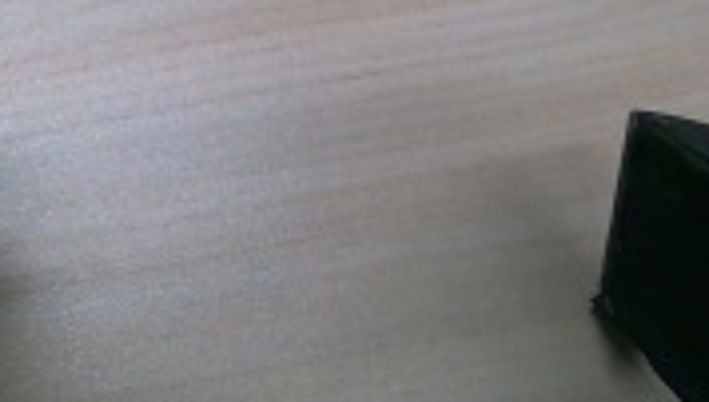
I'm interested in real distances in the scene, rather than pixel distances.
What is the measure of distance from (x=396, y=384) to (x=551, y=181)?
35mm

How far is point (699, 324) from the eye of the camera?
81mm

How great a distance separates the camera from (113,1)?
11.8 cm

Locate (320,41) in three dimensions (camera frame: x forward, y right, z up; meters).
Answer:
(0.121, -0.005, 0.022)

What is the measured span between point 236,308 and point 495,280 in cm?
3.2

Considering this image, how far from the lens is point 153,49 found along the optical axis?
0.116 m

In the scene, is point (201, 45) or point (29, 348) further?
point (201, 45)

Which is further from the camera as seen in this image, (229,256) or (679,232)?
(229,256)

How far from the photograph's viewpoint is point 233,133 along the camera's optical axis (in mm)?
113

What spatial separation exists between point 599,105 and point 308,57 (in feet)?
0.132

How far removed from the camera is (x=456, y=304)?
108mm

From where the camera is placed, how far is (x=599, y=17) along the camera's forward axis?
131mm

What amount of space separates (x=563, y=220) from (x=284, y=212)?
0.035 meters

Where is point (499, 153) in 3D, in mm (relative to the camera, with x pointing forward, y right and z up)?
(118, 19, 7)

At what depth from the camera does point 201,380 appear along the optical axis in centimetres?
9.9

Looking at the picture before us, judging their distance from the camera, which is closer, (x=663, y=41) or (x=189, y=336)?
(x=189, y=336)

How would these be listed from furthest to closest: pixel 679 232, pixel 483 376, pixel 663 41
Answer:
pixel 663 41 > pixel 483 376 > pixel 679 232

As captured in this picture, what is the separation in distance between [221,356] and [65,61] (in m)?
0.046

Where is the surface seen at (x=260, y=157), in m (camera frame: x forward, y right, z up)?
(0.112, -0.012, 0.006)

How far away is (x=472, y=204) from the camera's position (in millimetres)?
114

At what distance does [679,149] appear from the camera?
8.1 cm

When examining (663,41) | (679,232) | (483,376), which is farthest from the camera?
(663,41)
